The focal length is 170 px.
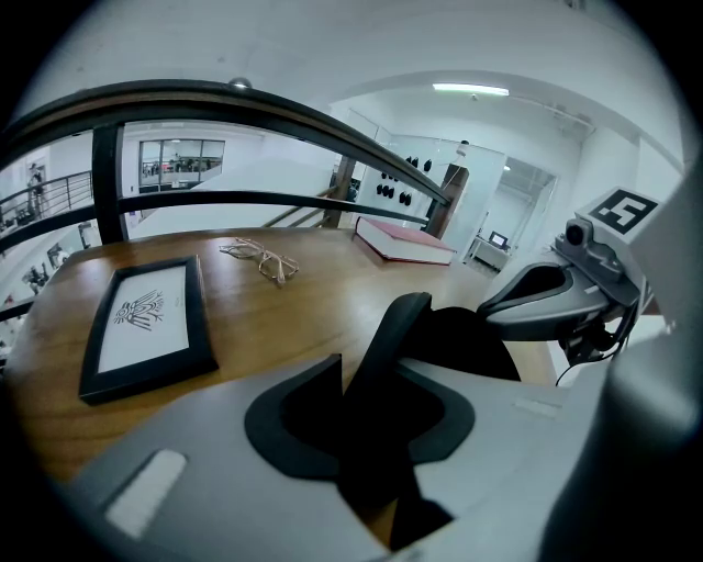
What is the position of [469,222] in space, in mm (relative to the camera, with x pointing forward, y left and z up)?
(2512, -2048, 981)

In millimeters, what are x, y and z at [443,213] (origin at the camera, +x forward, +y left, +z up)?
(1154, -695, 500)

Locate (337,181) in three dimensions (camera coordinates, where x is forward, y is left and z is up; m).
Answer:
(1.985, 0.210, 1.256)

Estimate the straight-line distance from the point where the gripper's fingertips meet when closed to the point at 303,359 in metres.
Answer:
0.049

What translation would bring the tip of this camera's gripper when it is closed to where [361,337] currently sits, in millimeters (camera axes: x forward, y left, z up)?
(45, 0, -5)

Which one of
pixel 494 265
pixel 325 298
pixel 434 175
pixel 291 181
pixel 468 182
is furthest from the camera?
pixel 494 265

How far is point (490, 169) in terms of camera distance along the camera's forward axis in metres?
2.046

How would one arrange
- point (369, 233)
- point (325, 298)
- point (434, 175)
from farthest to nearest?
1. point (434, 175)
2. point (369, 233)
3. point (325, 298)

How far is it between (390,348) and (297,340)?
80 mm

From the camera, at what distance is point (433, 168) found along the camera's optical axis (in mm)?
2736

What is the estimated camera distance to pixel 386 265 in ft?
1.080

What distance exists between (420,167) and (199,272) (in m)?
3.892

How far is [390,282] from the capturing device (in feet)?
0.885

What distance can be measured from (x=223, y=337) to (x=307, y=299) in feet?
0.298

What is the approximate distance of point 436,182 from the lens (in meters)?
2.761

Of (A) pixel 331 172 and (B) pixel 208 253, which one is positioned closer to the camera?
(B) pixel 208 253

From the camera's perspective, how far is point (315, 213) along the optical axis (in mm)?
2038

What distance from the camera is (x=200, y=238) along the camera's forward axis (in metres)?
0.214

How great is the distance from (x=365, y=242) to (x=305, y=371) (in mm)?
373

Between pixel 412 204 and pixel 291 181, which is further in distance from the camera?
pixel 412 204

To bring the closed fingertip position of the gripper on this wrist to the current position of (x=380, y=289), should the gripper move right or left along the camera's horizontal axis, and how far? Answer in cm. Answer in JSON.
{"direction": "right", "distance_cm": 3.2}

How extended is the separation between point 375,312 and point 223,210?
196.2 centimetres

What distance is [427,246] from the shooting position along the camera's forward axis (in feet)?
1.284

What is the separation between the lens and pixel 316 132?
324 mm

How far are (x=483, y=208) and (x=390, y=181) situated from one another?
2059mm

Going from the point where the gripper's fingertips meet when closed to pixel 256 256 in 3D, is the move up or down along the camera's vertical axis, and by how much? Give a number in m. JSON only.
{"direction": "up", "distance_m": 0.084}

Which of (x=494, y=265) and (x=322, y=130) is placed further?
(x=494, y=265)
